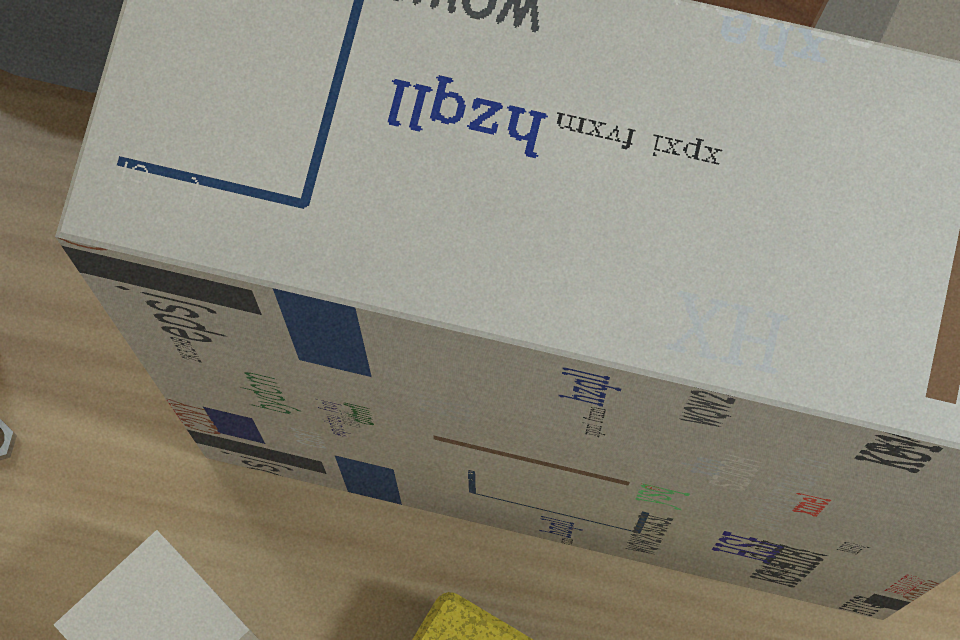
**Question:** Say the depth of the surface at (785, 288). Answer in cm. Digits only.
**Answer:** 37.4

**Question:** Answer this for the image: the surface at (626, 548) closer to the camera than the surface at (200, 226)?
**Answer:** no

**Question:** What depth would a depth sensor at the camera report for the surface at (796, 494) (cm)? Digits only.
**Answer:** 43.9

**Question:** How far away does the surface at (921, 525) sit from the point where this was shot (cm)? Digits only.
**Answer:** 43.9

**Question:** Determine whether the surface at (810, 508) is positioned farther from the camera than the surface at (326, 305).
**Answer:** yes

